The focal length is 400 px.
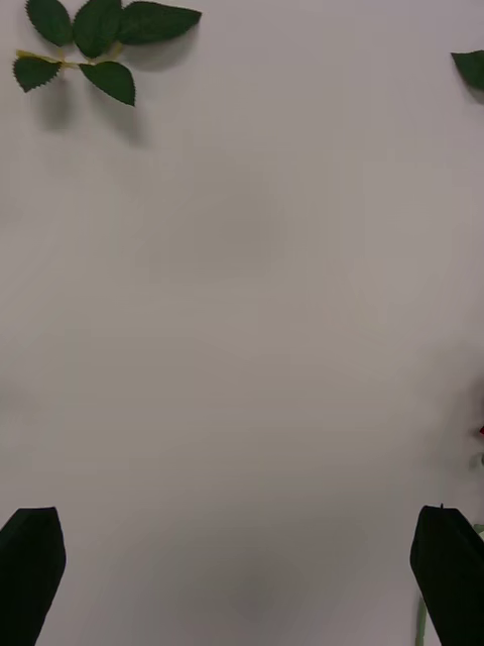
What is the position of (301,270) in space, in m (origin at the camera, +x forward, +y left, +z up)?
(0.328, -0.051, 0.044)

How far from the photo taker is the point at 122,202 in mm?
294

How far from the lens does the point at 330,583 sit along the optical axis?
1.042 feet

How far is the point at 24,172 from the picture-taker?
0.28m

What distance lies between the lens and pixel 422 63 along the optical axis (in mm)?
372

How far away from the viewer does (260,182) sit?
32.3 cm

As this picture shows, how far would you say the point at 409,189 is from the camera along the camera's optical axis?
1.180 ft

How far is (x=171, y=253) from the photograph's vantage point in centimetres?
30.1

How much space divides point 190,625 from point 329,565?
116mm

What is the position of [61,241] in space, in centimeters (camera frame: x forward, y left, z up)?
(28.1, 12.8, 5.8)

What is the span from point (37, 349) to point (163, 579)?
0.19 m

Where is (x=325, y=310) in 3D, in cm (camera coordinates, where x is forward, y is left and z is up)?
(33.1, -7.1, 1.1)

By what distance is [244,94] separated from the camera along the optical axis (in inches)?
12.76

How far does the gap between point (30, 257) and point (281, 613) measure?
328 mm

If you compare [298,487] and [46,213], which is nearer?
[46,213]

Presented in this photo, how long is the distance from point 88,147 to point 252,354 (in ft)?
0.65

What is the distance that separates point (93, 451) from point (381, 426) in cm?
23.3

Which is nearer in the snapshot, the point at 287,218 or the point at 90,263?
the point at 90,263

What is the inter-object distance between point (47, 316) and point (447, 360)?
336 mm

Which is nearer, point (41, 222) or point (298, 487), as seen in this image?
point (41, 222)

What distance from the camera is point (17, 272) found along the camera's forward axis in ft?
0.89
